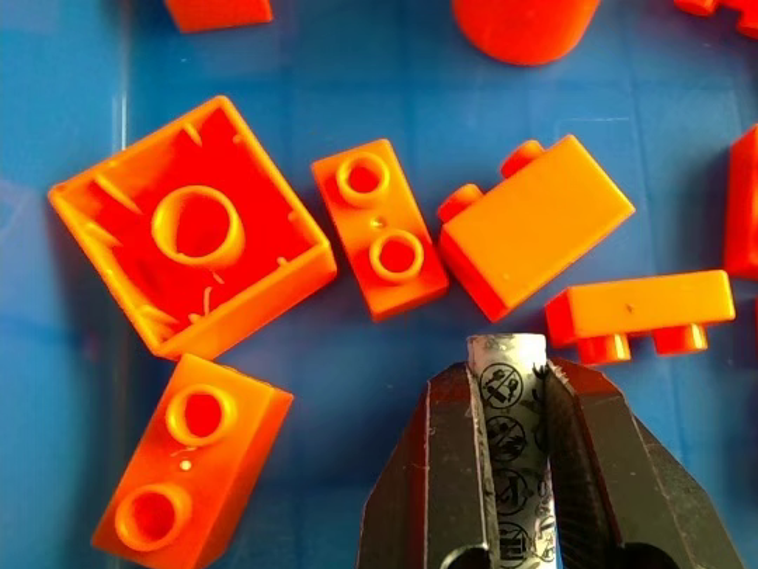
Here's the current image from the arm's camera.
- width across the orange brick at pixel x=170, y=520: 0.8 in
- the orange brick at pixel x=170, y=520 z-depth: 3.3 in
